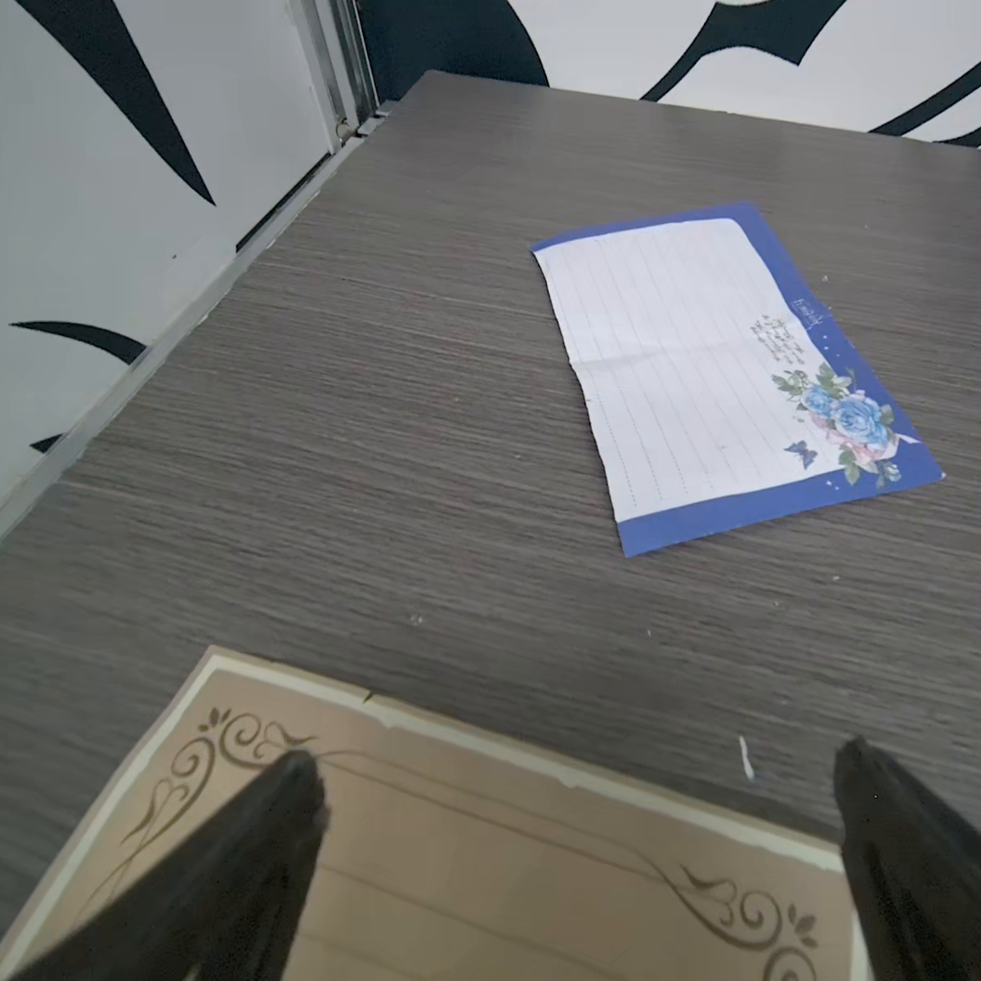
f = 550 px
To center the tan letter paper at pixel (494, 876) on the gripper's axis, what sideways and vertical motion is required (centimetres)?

left: 1.7 cm, down: 4.3 cm

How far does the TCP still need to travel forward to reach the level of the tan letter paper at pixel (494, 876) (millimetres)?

9 mm

